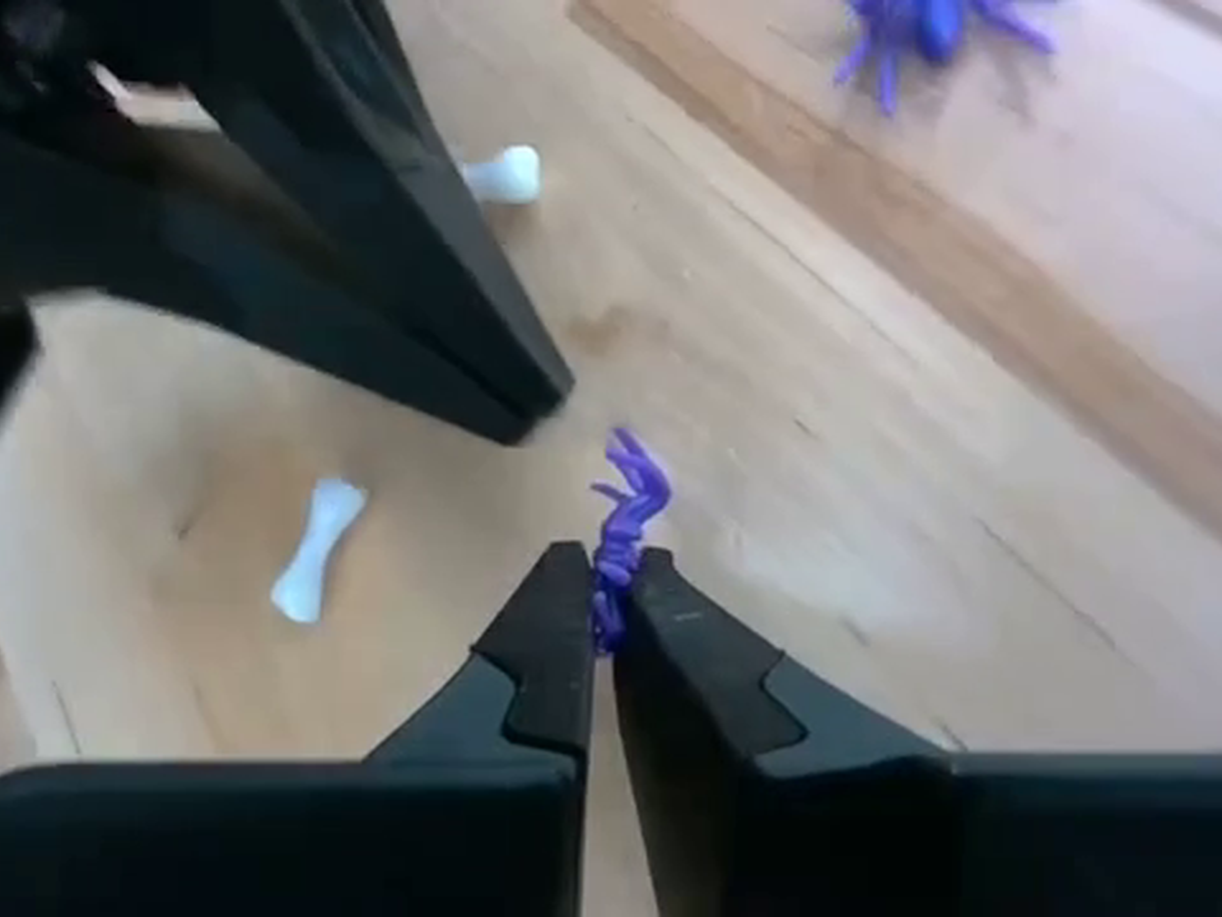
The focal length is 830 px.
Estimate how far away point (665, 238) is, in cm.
12.5
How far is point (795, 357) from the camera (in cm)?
11.2
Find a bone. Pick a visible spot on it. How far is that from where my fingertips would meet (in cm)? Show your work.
Where the fingertips would meet: at (620, 595), depth ≈ 10.9 cm
Bone: at (337, 497), depth ≈ 14.1 cm
Ahead = object depth - fingertip depth = 14.1 - 10.9 = 3.2 cm
Right of the fingertips ≈ -4.5 cm
Down from the fingertips ≈ -1.1 cm
Straight-line distance = √(ahead² + right² + down²) = √(3.2² + (-4.5)² + (-1.1)²) = 5.6 cm
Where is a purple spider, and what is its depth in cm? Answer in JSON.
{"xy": [637, 505], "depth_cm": 11.5}
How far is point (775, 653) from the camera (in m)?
0.076
